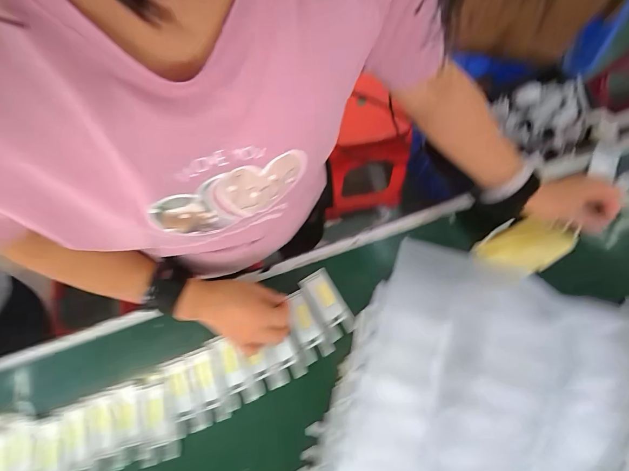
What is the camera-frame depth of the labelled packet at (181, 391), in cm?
45.9
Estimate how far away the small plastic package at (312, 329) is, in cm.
47.9
